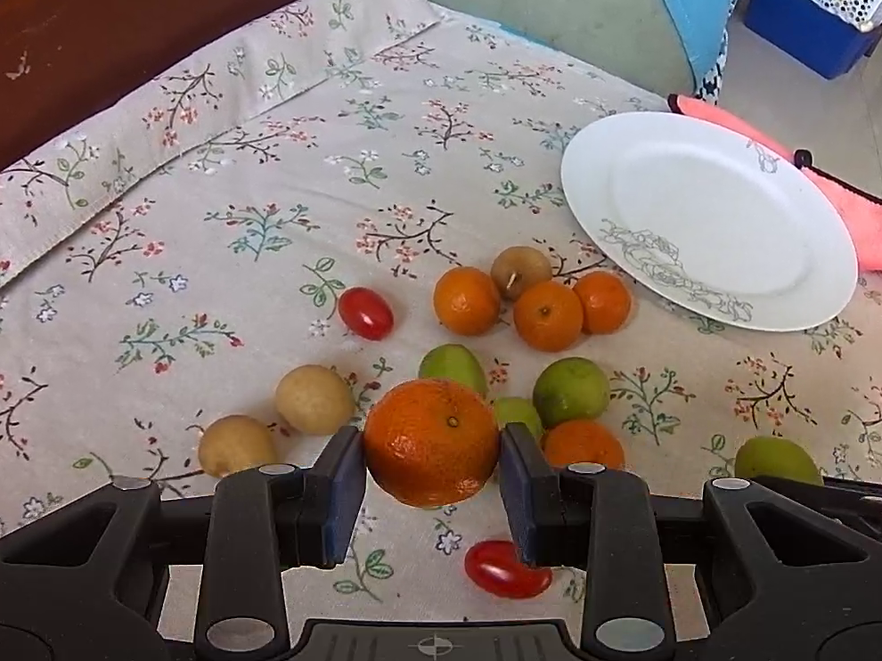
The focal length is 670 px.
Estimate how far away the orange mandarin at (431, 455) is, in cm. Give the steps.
Physical size: about 2.9 cm
Edge pixels: (431, 379), (431, 508)
Size in pixels = 508 - 379 = 129 px
Depth = focal length * physical size / size in pixels = 670 * 2.9 / 129 = 15.1 cm
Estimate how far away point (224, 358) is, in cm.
27.9
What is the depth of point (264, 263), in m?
0.320
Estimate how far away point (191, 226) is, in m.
0.332
